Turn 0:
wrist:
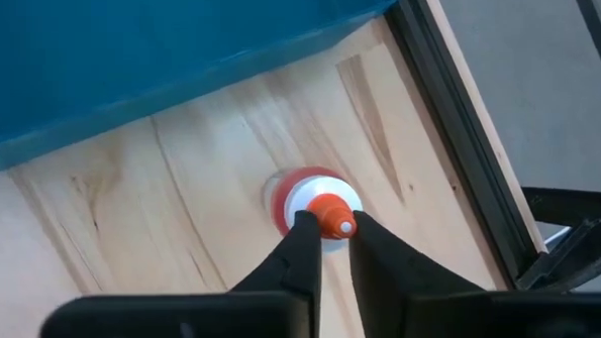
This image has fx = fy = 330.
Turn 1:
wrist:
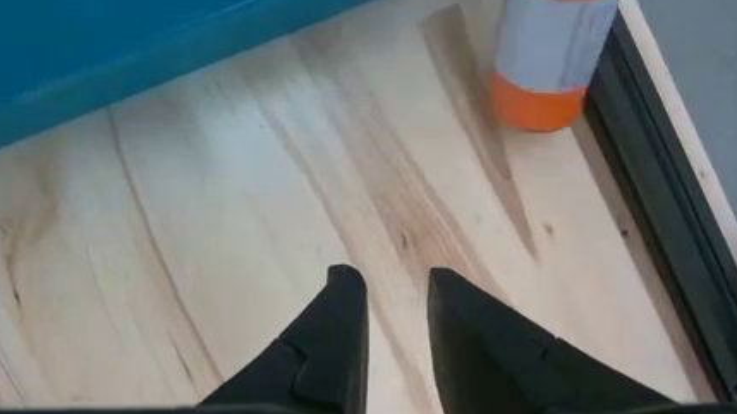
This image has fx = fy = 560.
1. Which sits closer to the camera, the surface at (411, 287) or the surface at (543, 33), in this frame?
surface at (543, 33)
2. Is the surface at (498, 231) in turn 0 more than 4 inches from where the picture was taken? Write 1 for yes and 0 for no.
1
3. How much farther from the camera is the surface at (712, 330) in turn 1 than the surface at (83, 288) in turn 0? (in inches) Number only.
2.0
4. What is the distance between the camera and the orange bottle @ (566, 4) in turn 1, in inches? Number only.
6.9
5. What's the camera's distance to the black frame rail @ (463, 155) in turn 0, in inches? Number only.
9.0
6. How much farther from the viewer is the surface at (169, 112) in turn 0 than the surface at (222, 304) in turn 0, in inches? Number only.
6.3
